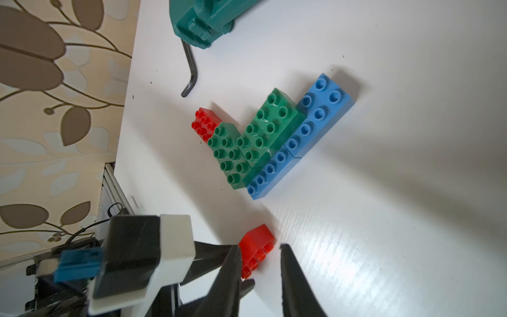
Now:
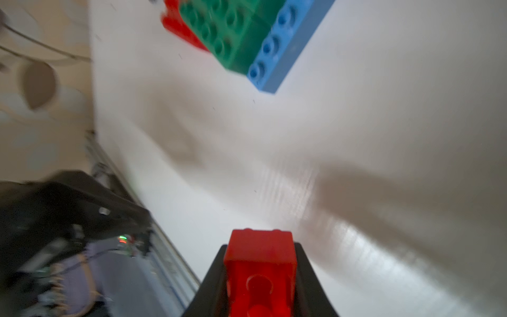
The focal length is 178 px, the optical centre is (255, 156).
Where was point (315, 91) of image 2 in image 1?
[289, 217]
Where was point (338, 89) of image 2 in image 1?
[302, 222]
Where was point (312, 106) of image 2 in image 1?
[287, 226]
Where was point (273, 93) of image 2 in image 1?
[265, 206]
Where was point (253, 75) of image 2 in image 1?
[251, 192]
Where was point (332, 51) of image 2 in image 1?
[298, 198]
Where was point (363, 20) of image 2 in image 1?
[314, 188]
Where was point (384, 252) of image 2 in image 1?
out of view
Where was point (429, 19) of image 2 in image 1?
[346, 203]
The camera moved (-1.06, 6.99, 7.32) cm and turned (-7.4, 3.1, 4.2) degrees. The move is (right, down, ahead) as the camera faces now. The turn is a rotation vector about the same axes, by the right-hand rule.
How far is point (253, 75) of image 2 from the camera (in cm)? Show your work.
In image 1: (251, 192)
Lens distortion: small, but non-square pixels can throw off triangulation
Depth by eye ≈ 13.2 cm
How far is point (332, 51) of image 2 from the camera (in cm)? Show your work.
In image 1: (298, 198)
Lens distortion: small, but non-square pixels can throw off triangulation
Depth by eye ≈ 10.4 cm
